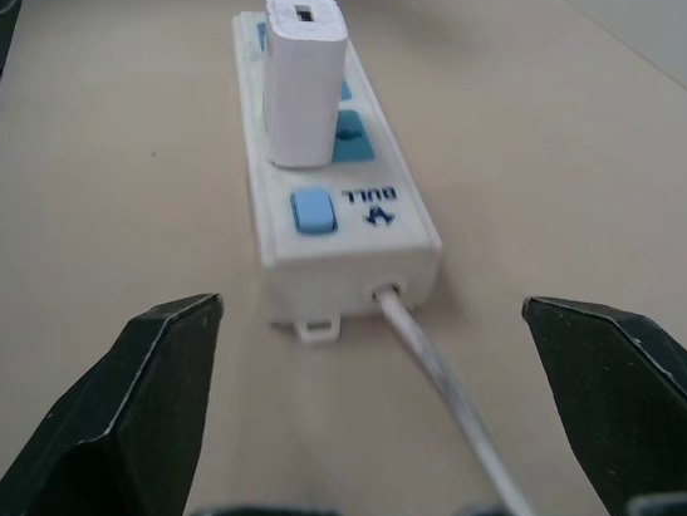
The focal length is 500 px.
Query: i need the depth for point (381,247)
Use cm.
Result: 16.1
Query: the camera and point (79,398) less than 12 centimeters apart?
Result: yes
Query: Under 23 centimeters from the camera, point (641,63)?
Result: no
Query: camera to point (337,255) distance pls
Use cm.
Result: 15.8
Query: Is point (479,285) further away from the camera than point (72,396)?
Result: yes
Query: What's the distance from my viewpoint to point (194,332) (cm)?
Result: 8.4
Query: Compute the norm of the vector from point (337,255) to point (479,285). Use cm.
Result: 7.2
